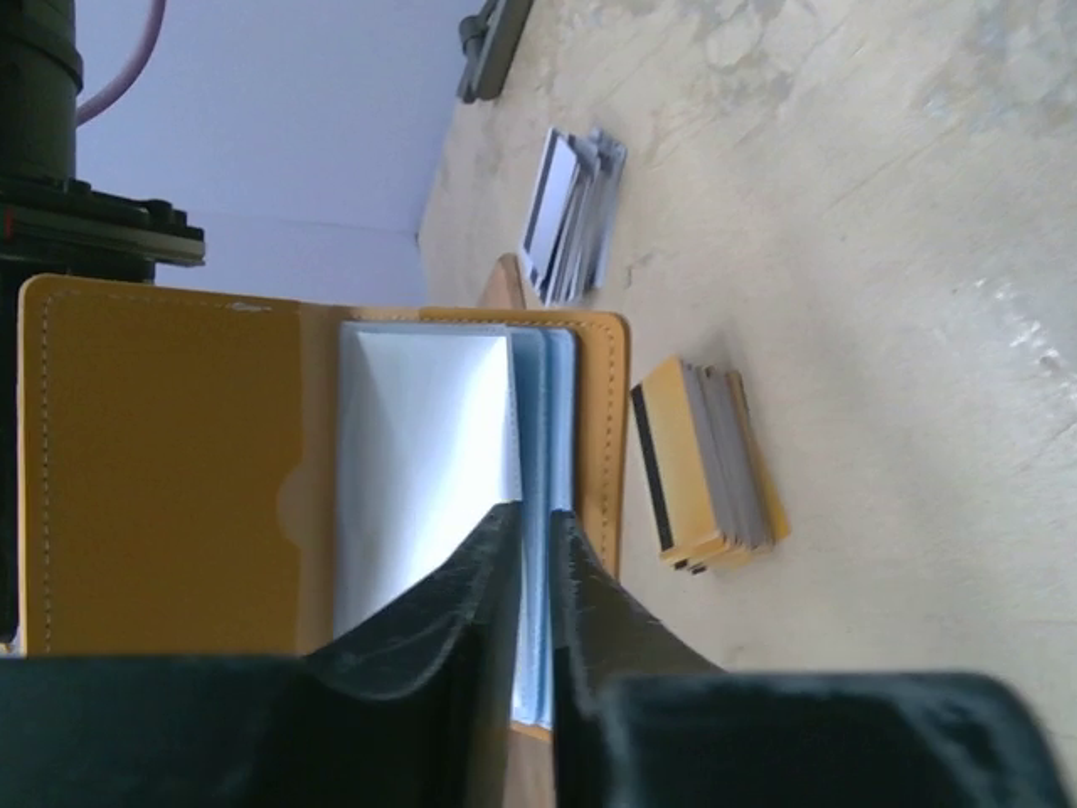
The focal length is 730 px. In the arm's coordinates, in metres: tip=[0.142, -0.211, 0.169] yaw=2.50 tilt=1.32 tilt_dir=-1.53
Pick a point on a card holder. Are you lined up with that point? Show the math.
Card holder: pixel (170, 472)
Where the gripper would land if it went straight down: (1050, 498)
Error right in the image ≈ -0.038 m
Error up in the image ≈ 0.010 m
Image right, in the arm's axes = (cos(yaw), sin(yaw)) = (cos(2.50), sin(2.50)) = (-0.801, 0.598)
Image up, in the arm's axes = (-sin(yaw), cos(yaw)) = (-0.598, -0.801)
Move = error right · image right + error up · image up = -0.038 · (-0.801, 0.598) + 0.010 · (-0.598, -0.801) = (0.024, -0.031) m
New position = tip + move = (0.142, -0.211) + (0.024, -0.031) = (0.166, -0.242) m
Length of the move = √(0.024² + (-0.031)²) = 0.039 m
Lined up (within 0.02 m)? 0.039 ≥ 0.02, so no
